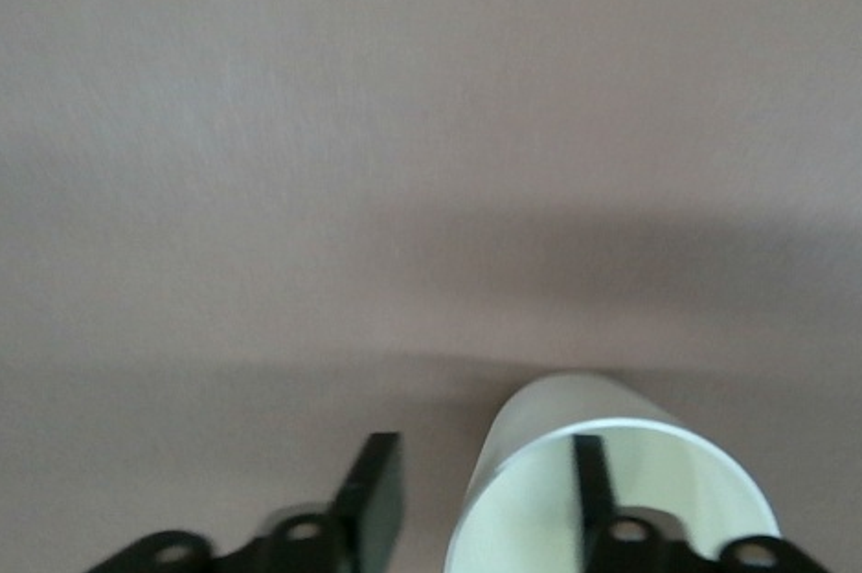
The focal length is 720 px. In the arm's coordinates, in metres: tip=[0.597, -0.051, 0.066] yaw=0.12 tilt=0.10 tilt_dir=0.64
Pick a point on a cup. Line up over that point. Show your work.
Cup: at (511, 566)
Where the gripper would land: (483, 497)
Offset right in the image ~ 0.009 m
Offset up in the image ~ -0.037 m
Image right, in the arm's axes = (cos(yaw), sin(yaw)) = (cos(0.12), sin(0.12)) = (0.993, 0.120)
Image up, in the arm's axes = (-sin(yaw), cos(yaw)) = (-0.120, 0.993)
Move = offset right * image right + offset up * image up = 0.009 * (0.993, 0.120) + (-0.037) * (-0.120, 0.993) = (0.013, -0.036) m
New position = tip + move = (0.597, -0.051) + (0.013, -0.036) = (0.610, -0.087) m
Length of the move = sqrt(0.013**2 + (-0.036)**2) = 0.038 m
Lined up to begin with (within 0.02 m)? 0.038 >= 0.02, so no
